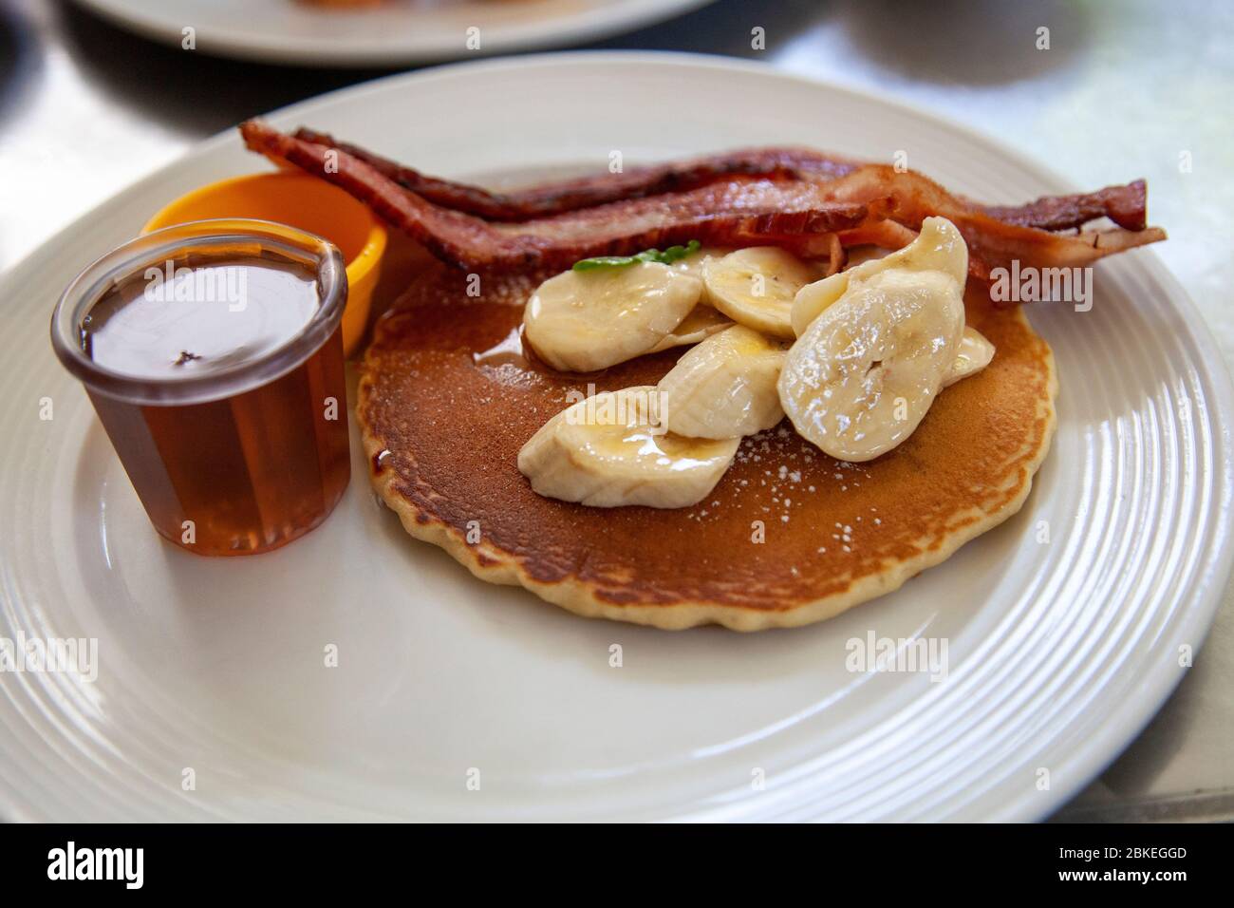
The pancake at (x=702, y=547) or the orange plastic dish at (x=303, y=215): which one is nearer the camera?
the pancake
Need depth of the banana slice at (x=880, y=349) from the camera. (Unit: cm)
29.0 cm
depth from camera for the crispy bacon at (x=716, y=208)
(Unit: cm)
33.6 cm
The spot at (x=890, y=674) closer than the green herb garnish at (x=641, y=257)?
yes
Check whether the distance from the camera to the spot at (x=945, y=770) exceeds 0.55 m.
no
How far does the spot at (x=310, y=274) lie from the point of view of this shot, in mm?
295 mm
